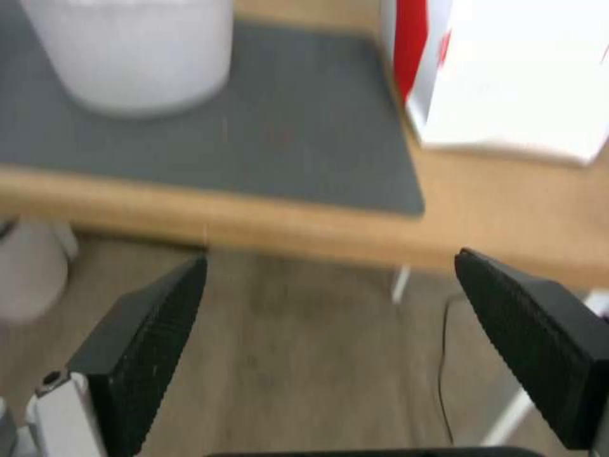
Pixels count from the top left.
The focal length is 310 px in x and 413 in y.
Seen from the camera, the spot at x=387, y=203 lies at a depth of 11 in.
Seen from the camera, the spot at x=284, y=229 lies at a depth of 10 in.
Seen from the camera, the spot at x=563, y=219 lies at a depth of 11 in.
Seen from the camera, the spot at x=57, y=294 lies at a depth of 41 in.
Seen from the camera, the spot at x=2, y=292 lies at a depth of 35 in.
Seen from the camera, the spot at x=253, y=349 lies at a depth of 40 in.
